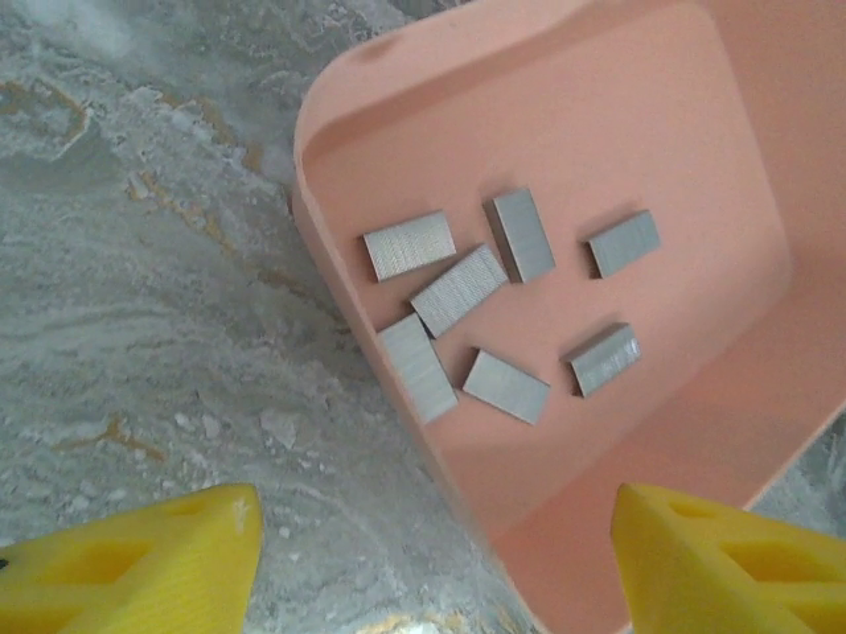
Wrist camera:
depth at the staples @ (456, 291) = 14cm.
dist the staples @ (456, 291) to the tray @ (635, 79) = 10cm.
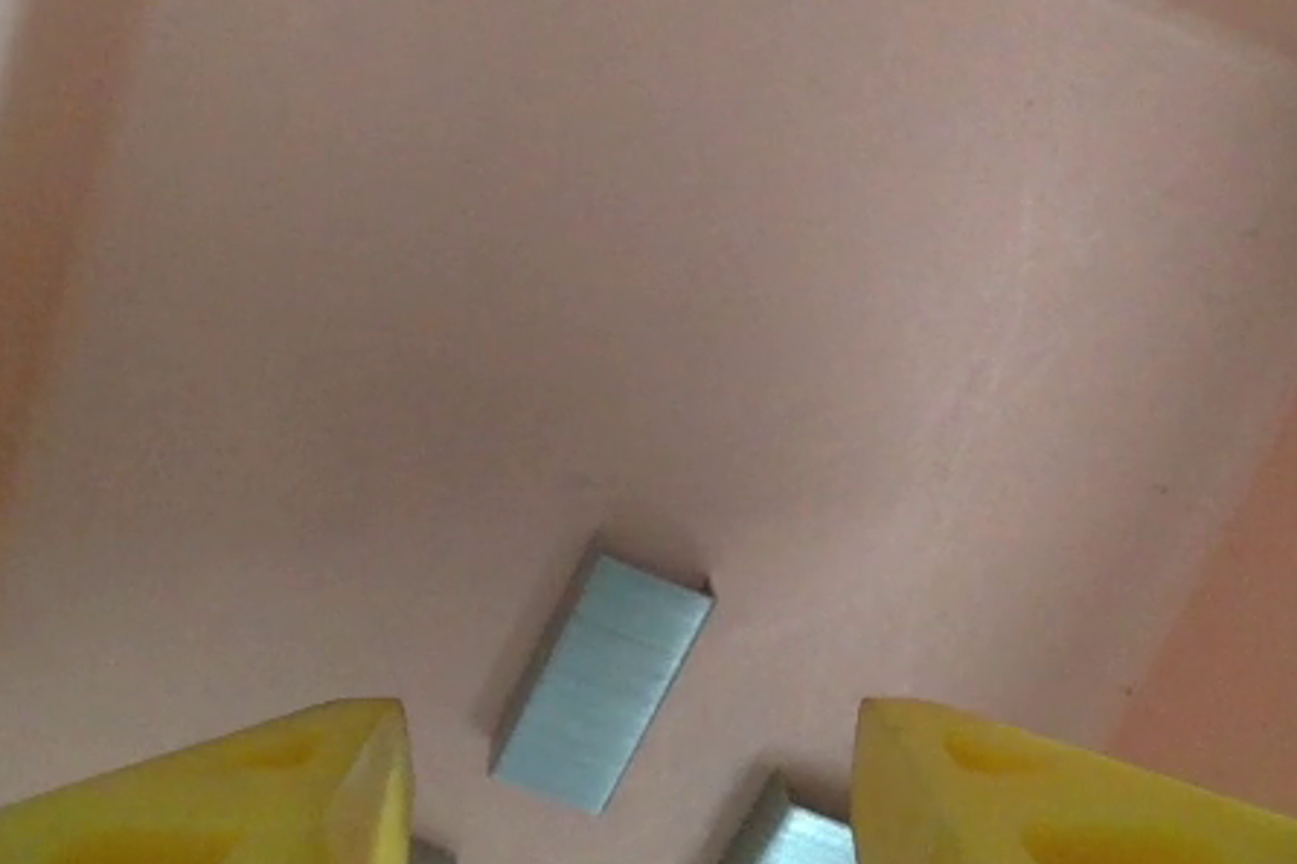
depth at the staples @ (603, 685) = 11cm.
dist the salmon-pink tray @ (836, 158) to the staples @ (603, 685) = 6cm.
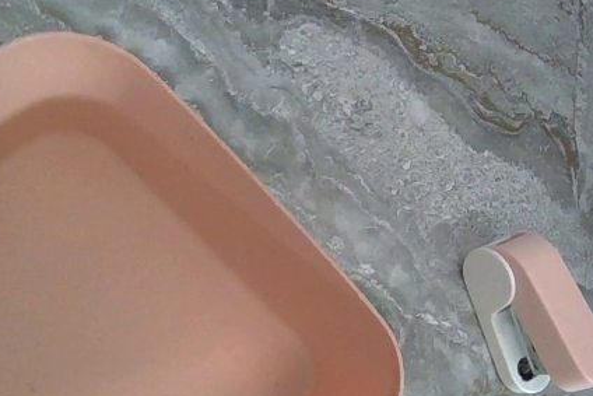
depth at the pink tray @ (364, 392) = 16cm.
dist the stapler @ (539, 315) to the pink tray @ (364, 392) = 8cm.
